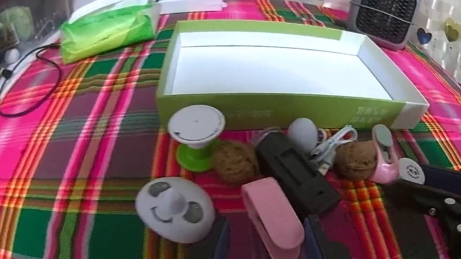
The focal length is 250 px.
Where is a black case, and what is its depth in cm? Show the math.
Pixel: (296, 170)
Edges: (261, 136), (327, 213)
Span in the image = sqrt((327 - 261)^2 + (213 - 136)^2) = 101 px
Actual span ≈ 6.4 cm
Distance = focal length * actual span / span in the image = 250 * 6.4 / 101 = 15.8 cm
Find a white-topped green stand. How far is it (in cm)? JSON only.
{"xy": [197, 136], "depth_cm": 14.0}
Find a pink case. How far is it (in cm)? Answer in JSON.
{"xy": [273, 222], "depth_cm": 12.7}
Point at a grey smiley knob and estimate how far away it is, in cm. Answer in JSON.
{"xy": [175, 209], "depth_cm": 11.8}
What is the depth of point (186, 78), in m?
0.223
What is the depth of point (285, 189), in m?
0.147
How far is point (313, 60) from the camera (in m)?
0.279
